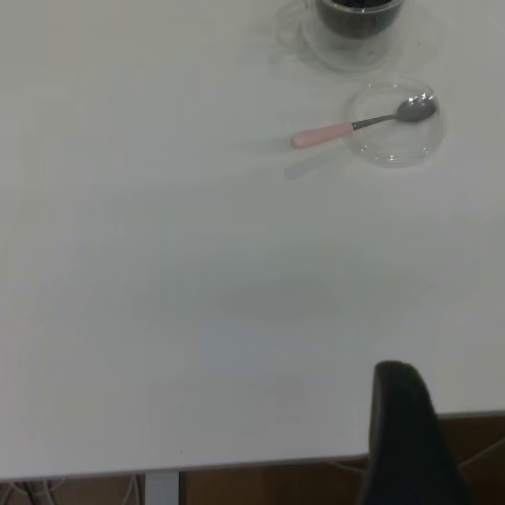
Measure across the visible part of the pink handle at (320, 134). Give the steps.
Actual span ~ 5.5 cm
Endpoints: (291, 142), (353, 127)
Span in pixels = sqrt((353 - 291)**2 + (142 - 127)**2) = 64 px
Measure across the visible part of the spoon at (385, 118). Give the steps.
Actual span ~ 12.9 cm
Endpoints: (296, 147), (435, 103)
Span in pixels = sqrt((435 - 296)**2 + (147 - 103)**2) = 146 px
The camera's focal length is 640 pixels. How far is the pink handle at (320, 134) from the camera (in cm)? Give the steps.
Depth = focal length * actual span / span in pixels = 640 * 5.5 / 64 = 55.0 cm
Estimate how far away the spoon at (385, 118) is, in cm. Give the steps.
Depth = focal length * actual span / span in pixels = 640 * 12.9 / 146 = 56.5 cm
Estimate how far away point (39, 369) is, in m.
0.481
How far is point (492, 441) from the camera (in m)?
1.174
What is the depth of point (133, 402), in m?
0.469
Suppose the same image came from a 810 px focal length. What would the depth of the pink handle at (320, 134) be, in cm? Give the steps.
Depth = focal length * actual span / span in pixels = 810 * 5.5 / 64 = 69.6 cm
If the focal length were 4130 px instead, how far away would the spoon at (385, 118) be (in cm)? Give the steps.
Depth = focal length * actual span / span in pixels = 4130 * 12.9 / 146 = 364.9 cm
